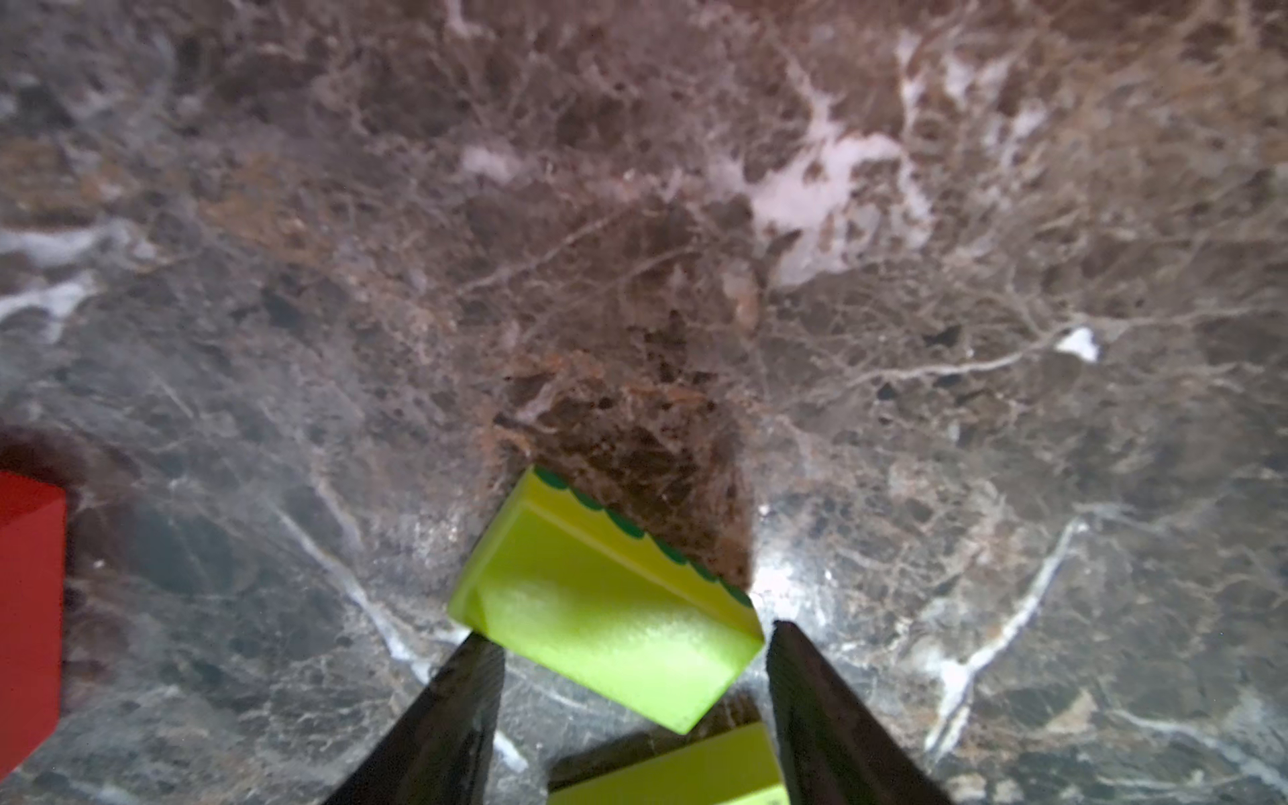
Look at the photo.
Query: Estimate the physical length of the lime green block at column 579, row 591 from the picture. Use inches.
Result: Roughly 2.3 inches.
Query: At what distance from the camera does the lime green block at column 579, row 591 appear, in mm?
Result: I'd say 85 millimetres.
